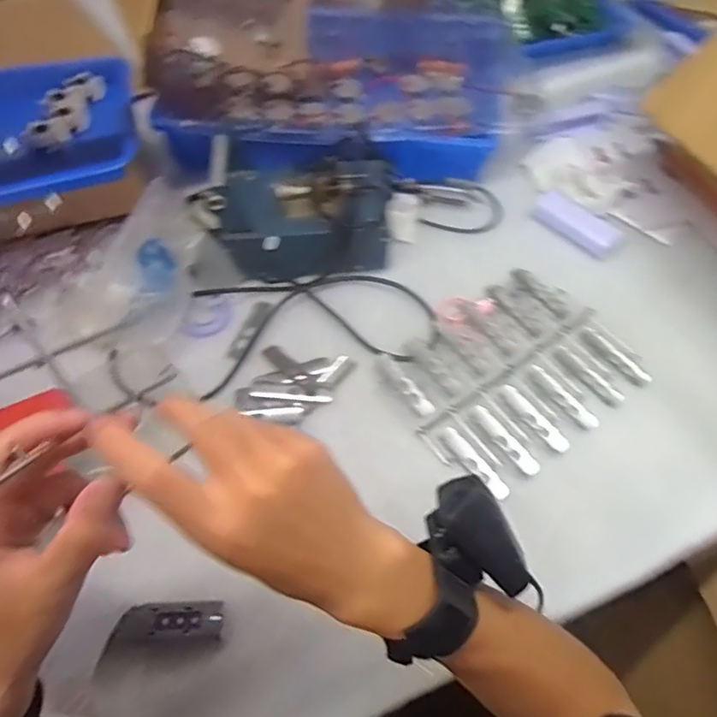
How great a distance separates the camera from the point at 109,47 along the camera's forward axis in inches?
43.50

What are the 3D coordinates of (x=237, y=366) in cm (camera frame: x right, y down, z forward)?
(-12.6, 0.8, 59.3)

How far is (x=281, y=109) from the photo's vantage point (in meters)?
0.656

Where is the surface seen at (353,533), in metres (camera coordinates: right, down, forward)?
(-0.002, 0.088, 0.289)

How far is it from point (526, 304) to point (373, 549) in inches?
15.89

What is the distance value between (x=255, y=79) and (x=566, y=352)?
46.7 centimetres

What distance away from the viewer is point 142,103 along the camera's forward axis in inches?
29.46

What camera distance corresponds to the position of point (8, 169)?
23.70 inches

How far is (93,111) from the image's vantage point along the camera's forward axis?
0.682 metres

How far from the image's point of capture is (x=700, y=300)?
2.058ft

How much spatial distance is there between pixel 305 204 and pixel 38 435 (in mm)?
417

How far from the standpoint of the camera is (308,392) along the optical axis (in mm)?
574

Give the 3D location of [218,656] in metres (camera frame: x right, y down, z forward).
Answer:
(-0.108, 0.230, 0.442)

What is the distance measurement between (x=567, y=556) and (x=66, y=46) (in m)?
1.194

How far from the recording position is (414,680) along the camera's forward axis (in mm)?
437

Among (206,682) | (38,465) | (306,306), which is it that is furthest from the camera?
(306,306)

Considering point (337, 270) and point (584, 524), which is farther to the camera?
point (337, 270)

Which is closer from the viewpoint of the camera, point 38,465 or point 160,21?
point 38,465

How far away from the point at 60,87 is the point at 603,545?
0.775 meters

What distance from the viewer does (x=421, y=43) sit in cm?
76.1

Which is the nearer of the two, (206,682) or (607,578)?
(206,682)

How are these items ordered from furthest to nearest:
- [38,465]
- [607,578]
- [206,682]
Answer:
1. [607,578]
2. [206,682]
3. [38,465]

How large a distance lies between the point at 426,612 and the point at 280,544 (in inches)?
3.52
